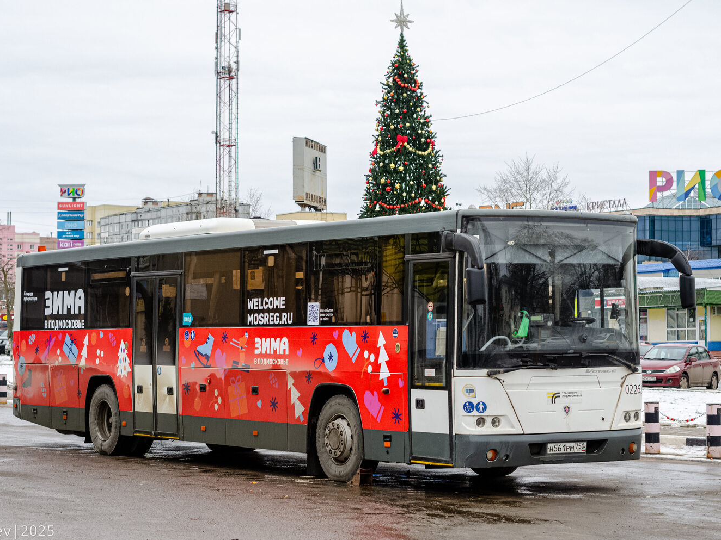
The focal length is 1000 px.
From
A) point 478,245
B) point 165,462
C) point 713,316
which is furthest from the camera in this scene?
point 713,316

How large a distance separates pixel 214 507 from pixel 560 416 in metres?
3.71

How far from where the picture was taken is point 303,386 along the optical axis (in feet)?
40.1

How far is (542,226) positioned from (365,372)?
2.58 meters

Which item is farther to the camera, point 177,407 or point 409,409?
point 177,407

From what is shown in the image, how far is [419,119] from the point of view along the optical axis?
32.8 metres

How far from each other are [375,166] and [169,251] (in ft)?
62.4

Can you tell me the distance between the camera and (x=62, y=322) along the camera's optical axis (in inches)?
653

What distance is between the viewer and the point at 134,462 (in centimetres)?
1445

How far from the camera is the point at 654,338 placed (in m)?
54.2

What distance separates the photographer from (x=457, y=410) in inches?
404

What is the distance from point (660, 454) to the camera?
15217 mm

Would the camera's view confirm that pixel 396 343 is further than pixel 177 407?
No

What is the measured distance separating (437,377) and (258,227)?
4388 mm

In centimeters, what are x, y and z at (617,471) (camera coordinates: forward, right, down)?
(1325, 340, 267)

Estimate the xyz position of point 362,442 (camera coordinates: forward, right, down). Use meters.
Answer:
(11.41, 0.02, 1.97)

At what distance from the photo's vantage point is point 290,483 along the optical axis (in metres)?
11.9

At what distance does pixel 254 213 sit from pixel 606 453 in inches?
2340

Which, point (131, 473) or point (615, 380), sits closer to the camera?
point (615, 380)

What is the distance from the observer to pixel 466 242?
9.89 metres

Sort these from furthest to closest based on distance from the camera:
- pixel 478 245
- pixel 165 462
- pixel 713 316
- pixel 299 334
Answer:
pixel 713 316
pixel 165 462
pixel 299 334
pixel 478 245

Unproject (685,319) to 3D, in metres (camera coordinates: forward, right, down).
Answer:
(53.26, 17.26, 2.63)

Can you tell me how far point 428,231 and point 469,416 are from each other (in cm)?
207
